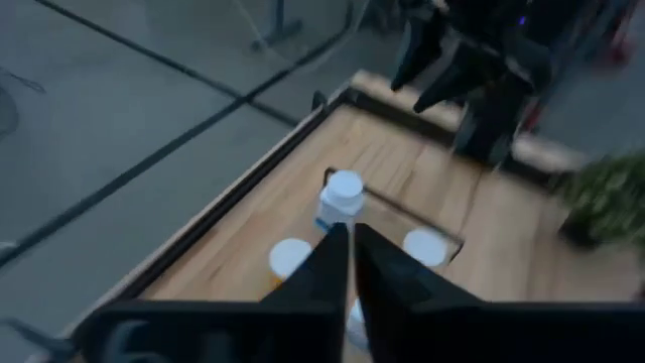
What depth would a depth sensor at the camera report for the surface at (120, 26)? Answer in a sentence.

That's 9 feet.

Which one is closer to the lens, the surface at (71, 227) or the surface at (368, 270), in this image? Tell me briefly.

the surface at (368, 270)

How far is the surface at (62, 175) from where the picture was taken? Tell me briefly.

Estimated at 5 feet.

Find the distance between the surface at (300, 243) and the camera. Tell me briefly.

Close to 1 foot.

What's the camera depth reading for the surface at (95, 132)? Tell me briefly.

Somewhere near 6 feet.

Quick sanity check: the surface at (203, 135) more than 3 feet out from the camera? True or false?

true

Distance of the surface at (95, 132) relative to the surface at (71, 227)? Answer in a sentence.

My estimate is 2 feet.

